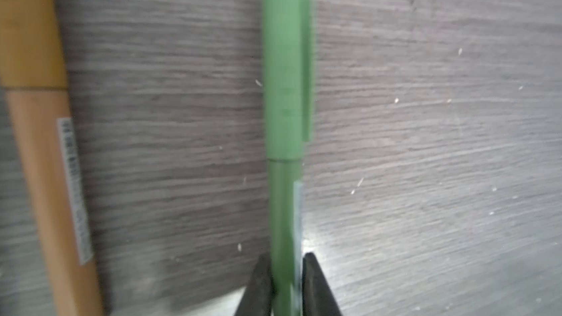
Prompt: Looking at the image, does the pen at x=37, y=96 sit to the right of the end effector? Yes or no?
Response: No

